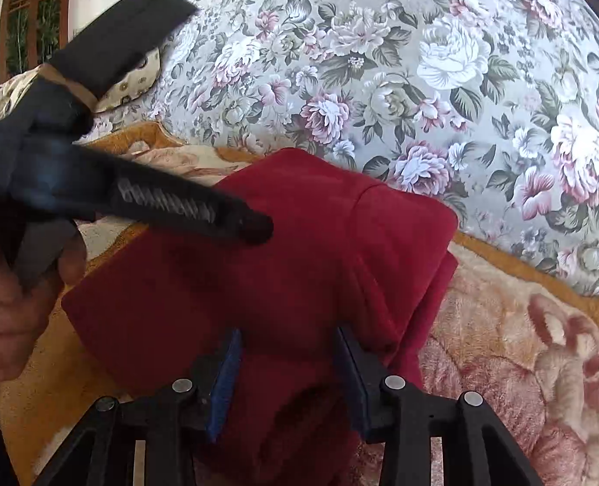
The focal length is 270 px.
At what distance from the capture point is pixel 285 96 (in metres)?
0.378

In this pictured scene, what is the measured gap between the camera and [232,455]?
0.075 meters

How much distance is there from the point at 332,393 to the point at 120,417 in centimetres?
8.0

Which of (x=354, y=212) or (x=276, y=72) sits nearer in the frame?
(x=354, y=212)

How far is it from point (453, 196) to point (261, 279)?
0.897 ft

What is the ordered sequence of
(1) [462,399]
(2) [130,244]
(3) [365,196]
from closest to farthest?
(1) [462,399]
(2) [130,244]
(3) [365,196]

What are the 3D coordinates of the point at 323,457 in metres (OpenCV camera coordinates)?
(0.011, 0.082, 0.078)

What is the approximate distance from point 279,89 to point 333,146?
14.2cm

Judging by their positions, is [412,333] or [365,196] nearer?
[412,333]

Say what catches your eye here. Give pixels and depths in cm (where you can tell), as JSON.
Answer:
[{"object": "spotted cushion", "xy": [129, 85], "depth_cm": 46.6}, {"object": "blanket", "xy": [541, 371]}]

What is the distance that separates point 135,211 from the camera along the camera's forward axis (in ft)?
0.212

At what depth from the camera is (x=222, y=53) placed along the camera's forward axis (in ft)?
1.443

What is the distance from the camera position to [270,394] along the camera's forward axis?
9.4 cm

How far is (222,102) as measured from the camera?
442 mm

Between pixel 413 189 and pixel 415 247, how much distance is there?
0.658ft

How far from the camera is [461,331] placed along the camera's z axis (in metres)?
0.151

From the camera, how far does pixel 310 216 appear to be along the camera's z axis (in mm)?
166

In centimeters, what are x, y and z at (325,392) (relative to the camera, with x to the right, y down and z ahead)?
(1.2, 6.0, 9.6)
